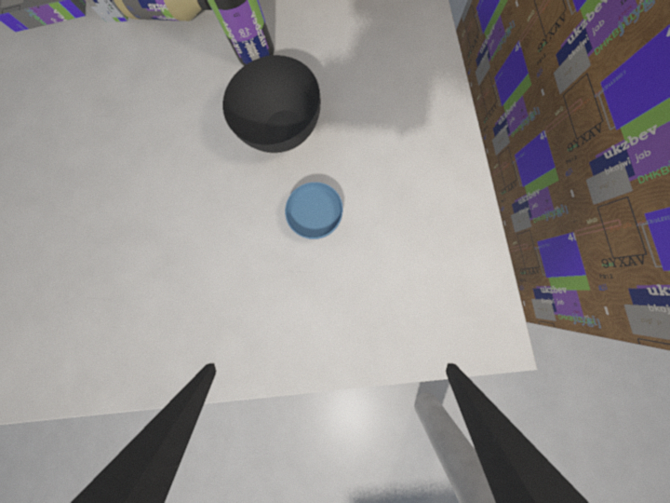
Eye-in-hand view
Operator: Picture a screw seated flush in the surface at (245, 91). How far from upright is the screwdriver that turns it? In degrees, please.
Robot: 67
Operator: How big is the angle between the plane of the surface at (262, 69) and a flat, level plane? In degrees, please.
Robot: 78
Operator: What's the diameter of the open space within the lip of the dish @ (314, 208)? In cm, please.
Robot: 8
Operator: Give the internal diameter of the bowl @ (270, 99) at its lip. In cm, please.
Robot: 13
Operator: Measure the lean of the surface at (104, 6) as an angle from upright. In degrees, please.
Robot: 0
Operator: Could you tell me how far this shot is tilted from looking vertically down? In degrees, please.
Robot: 10
